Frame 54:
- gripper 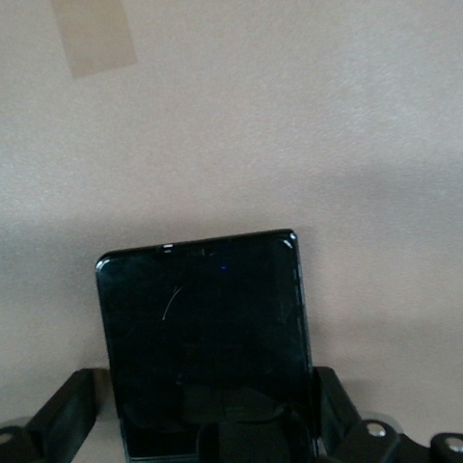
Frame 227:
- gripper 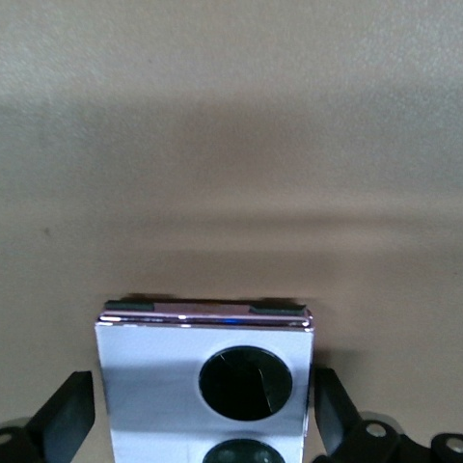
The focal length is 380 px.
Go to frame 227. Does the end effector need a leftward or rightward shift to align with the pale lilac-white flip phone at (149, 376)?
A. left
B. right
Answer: A.
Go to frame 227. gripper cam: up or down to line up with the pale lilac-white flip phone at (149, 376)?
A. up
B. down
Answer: A.
